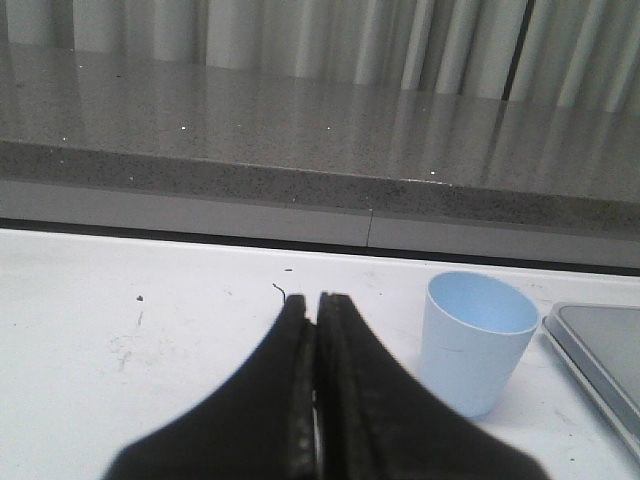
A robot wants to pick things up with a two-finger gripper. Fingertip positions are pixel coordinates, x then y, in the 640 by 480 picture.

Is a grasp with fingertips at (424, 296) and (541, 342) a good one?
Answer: Yes

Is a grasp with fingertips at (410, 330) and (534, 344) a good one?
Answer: Yes

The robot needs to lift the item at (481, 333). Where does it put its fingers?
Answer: [[411, 312], [538, 356]]

